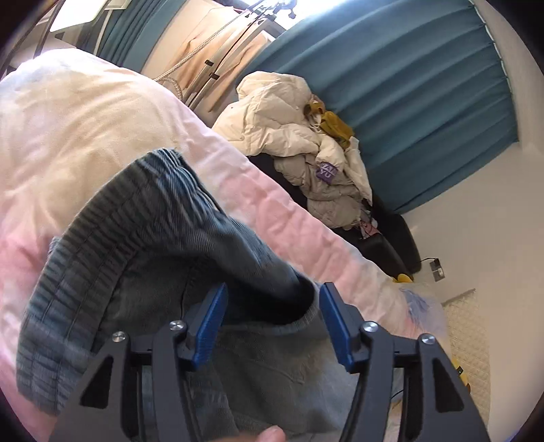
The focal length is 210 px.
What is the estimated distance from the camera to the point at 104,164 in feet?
0.508

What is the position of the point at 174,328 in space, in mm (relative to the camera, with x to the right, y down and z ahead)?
(-39, 39, 72)

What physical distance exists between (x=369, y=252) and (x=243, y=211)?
0.918m

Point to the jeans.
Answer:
(163, 258)

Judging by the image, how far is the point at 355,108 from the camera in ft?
3.451

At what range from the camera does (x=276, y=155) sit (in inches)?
31.10

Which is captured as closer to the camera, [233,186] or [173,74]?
[233,186]

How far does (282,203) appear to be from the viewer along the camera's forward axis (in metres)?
0.377

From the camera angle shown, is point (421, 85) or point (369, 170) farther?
point (369, 170)

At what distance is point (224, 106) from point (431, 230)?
181.5 cm

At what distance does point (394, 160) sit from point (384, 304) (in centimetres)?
118.5

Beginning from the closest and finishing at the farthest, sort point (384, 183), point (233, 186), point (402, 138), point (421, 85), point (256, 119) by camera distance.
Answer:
point (233, 186)
point (256, 119)
point (421, 85)
point (402, 138)
point (384, 183)

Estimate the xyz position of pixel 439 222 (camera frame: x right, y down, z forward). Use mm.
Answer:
(1409, -86, 1334)

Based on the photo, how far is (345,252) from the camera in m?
0.494

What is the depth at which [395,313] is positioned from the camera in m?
0.626

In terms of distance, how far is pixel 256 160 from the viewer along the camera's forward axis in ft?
2.685

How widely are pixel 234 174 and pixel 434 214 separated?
183.6cm

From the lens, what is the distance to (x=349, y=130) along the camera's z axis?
932mm
